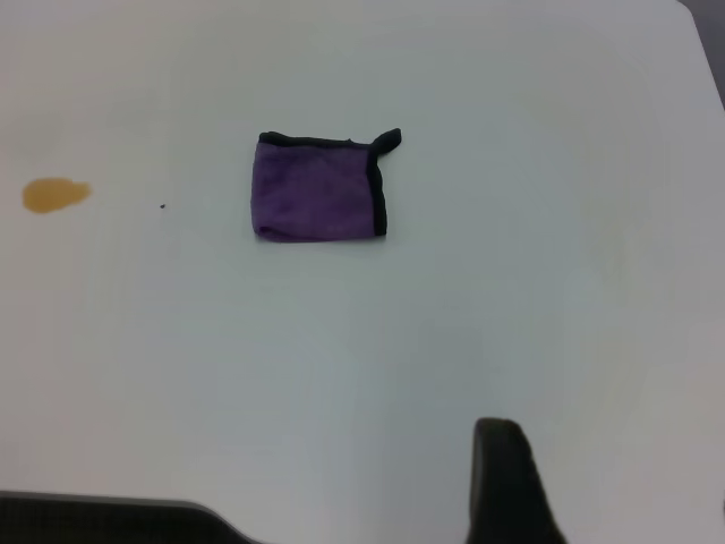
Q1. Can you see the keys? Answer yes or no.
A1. no

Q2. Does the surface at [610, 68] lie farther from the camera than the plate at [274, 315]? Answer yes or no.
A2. not visible

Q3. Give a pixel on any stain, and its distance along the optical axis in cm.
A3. [53, 196], 59.3cm

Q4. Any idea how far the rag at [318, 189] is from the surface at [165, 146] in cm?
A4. 15.1cm

